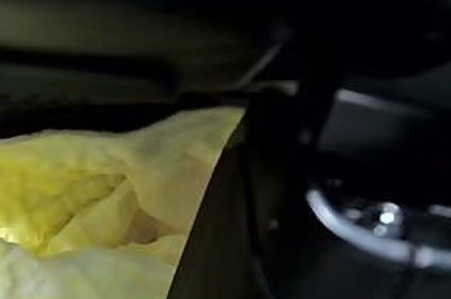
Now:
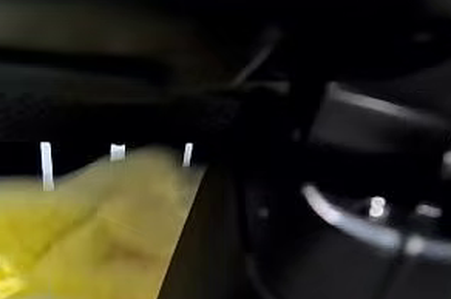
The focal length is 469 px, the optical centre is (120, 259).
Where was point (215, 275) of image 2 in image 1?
on the gripper
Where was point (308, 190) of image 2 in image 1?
on the gripper
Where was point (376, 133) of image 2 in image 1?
on the gripper
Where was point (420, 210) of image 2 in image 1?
on the gripper
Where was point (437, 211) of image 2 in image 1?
on the gripper
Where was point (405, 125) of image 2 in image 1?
on the gripper
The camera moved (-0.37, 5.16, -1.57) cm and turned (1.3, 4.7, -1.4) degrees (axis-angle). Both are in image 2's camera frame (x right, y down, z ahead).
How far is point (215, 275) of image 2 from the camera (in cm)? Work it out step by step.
In image 1: it moves with the camera, so can't triangulate
Depth by eye ≈ 6.0 cm
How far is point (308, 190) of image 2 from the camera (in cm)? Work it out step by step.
In image 1: it moves with the camera, so can't triangulate
Depth by eye ≈ 4.8 cm
